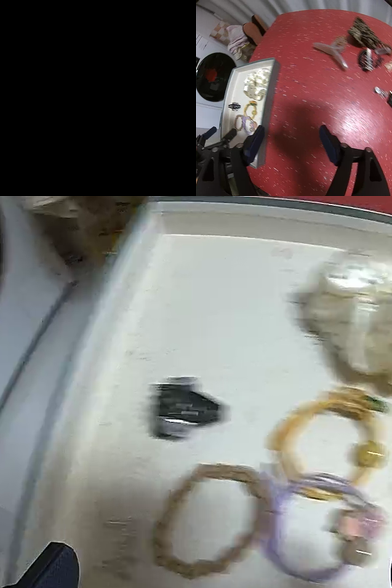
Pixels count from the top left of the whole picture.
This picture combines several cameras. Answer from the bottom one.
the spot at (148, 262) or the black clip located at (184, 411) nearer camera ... black clip located at (184, 411)
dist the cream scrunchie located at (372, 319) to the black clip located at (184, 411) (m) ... 0.099
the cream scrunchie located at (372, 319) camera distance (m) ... 0.161
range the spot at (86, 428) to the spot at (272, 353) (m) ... 0.112
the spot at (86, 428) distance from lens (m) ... 0.212
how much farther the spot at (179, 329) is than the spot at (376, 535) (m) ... 0.071
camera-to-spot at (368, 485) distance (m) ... 0.165
